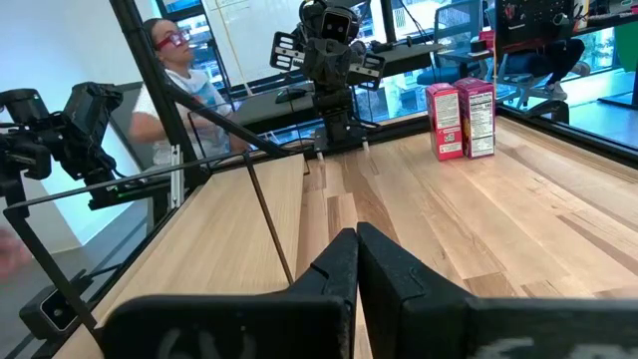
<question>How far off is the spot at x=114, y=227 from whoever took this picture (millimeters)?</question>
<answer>3132mm</answer>
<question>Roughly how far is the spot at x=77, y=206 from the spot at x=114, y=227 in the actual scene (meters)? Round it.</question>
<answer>0.36m</answer>
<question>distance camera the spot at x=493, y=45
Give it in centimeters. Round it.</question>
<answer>220cm</answer>
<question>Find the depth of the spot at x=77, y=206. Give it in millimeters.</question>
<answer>2930mm</answer>
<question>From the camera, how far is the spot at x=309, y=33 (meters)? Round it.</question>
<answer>0.56m</answer>
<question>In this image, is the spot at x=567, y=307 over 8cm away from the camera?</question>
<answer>No</answer>
